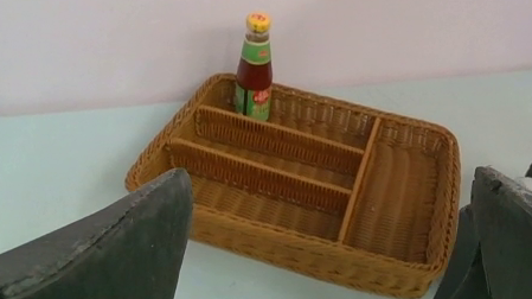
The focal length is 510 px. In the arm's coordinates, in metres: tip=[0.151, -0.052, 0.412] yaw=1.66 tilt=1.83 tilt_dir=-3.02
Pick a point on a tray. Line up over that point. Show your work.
Tray: pixel (424, 275)
Going straight down, the gripper lands: below the image
Error right in the image ≈ 0.145 m
Error up in the image ≈ 0.241 m
Image right, in the arm's axes = (cos(yaw), sin(yaw)) = (cos(1.66), sin(1.66)) = (-0.089, 0.996)
Image up, in the arm's axes = (-sin(yaw), cos(yaw)) = (-0.996, -0.089)
Move = error right × image right + error up × image up = 0.145 × (-0.089, 0.996) + 0.241 × (-0.996, -0.089) = (-0.253, 0.123) m
Goal = tip + move = (0.151, -0.052) + (-0.253, 0.123) = (-0.102, 0.071) m
Distance to move = √((-0.253)² + 0.123²) = 0.281 m
Lined up before moving (within 0.02 m)? 0.281 ≥ 0.02, so no
